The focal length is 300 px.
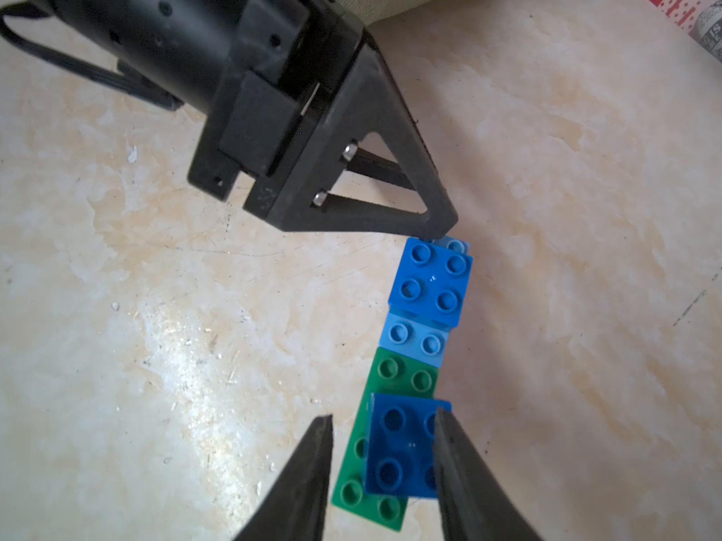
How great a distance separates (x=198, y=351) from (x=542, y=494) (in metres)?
0.252

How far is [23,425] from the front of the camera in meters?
0.221

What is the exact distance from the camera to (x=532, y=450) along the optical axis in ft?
0.649

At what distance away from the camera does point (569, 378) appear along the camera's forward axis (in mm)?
209

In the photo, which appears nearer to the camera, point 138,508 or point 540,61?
point 138,508

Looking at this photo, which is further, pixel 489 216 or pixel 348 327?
pixel 489 216

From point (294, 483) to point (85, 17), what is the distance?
145 mm

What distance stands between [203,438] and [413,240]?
190 millimetres

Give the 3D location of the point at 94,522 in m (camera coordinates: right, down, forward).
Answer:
(-0.165, 0.146, 0.202)

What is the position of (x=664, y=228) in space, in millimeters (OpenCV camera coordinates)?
(256, -33, 237)

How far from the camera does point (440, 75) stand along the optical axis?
11.59 inches

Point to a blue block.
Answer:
(429,281)

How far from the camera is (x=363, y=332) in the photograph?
227 mm

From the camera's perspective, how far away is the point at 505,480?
0.194m

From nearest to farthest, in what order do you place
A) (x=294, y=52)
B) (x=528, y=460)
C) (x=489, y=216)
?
(x=294, y=52) → (x=528, y=460) → (x=489, y=216)

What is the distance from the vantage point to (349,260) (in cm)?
24.4

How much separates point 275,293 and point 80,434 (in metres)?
0.150

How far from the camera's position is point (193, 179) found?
11.0cm
